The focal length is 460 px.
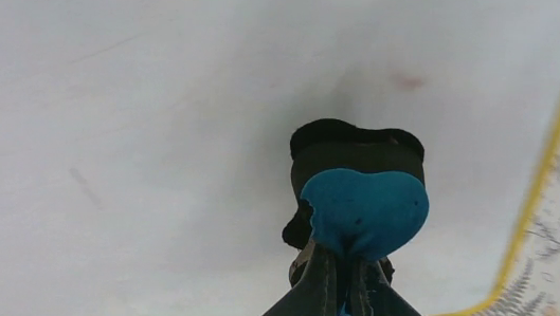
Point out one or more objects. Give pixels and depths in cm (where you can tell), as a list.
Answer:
- blue eraser (363, 211): 11.9 cm
- whiteboard (108, 100)

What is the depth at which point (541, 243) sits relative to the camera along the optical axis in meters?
0.33

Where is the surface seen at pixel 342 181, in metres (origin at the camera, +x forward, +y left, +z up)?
(0.116, -0.016, -0.006)

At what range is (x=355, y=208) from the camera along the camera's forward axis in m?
0.12

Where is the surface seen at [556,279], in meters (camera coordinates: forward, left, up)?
(0.320, -0.213, -0.093)

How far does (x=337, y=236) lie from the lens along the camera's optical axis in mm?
122

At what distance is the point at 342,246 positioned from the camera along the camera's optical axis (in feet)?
0.40

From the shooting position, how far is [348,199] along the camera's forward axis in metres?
0.12

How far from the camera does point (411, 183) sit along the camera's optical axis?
0.375 feet

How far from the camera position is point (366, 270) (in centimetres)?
11.4

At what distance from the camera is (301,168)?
0.12 metres
